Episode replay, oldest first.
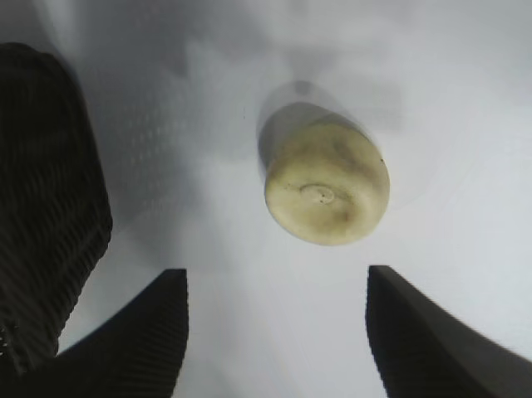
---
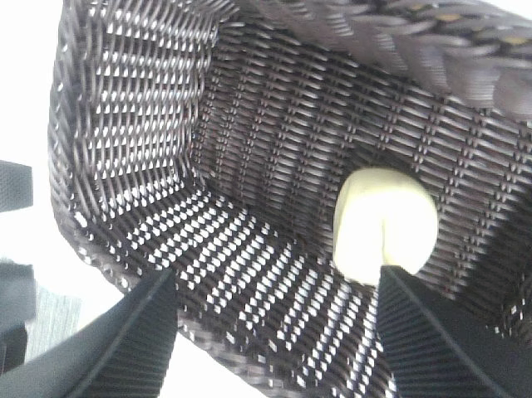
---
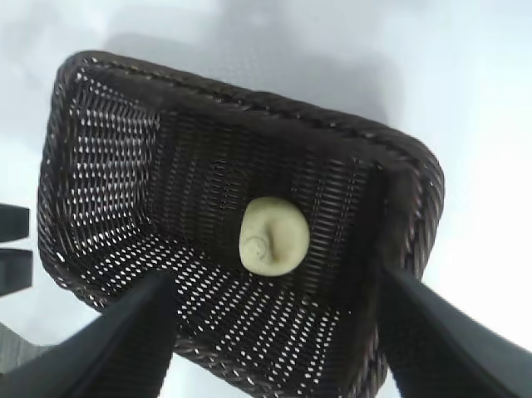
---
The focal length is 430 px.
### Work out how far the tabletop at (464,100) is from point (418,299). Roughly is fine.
233 mm

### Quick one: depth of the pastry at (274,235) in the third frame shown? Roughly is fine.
338 mm

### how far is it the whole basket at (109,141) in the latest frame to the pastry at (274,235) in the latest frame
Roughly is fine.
156 mm

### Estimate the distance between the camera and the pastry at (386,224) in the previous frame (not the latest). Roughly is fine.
234 mm

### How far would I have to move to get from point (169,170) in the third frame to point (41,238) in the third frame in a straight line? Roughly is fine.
114 mm

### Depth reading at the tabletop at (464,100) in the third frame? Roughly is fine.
289 mm

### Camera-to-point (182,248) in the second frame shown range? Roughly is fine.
256 mm

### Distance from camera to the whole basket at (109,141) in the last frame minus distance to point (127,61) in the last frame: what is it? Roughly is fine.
73 mm

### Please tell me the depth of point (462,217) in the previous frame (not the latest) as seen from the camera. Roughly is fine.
219 mm

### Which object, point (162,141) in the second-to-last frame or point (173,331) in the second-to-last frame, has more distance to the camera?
Point (162,141) in the second-to-last frame

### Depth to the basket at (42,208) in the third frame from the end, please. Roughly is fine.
197 mm

